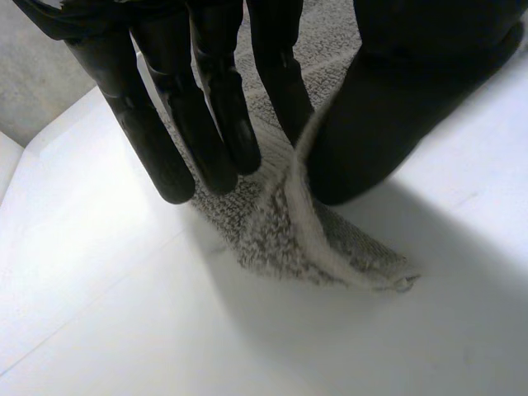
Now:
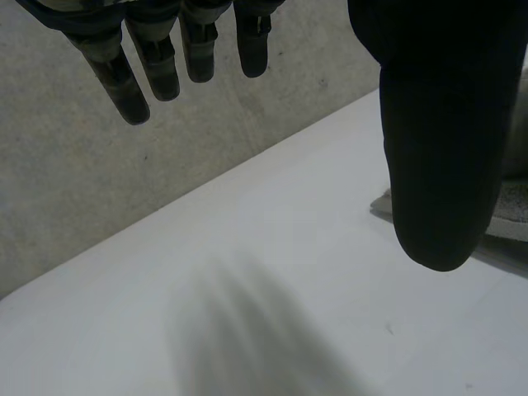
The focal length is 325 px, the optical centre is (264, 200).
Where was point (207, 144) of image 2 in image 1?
out of view
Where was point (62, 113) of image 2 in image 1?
out of view
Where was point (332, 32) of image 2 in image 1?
out of view
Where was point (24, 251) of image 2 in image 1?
[36, 89]
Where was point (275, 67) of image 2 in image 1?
out of view
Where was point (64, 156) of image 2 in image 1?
out of view
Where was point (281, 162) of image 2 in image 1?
out of view
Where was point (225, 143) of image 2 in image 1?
out of view
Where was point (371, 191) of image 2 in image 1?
out of view
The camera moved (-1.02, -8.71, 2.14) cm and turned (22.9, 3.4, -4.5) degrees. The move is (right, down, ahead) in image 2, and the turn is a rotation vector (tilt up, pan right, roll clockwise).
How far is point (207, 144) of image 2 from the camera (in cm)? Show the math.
In image 1: out of view, so can't triangulate
Estimated depth ≈ 65.6 cm
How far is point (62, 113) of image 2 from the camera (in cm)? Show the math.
In image 1: out of view, so can't triangulate
Estimated depth ≈ 54.2 cm
